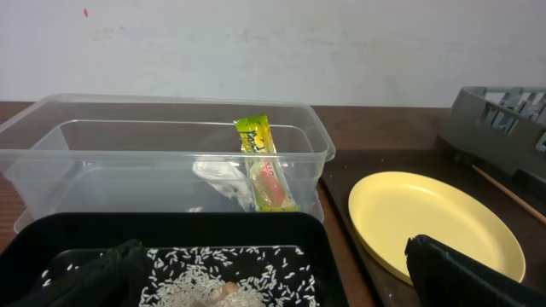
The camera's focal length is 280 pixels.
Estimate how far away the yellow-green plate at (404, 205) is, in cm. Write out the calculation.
Physical span ≈ 17.8 cm
Edge pixels: (355, 229), (505, 225)
Span in the image = √((505 - 355)² + (229 - 225)²) = 150 px
Depth = focal length · physical span / span in the image = 280 · 17.8 / 150 = 33.2 cm
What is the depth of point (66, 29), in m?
0.478
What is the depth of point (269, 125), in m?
0.347
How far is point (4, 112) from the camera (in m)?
0.481
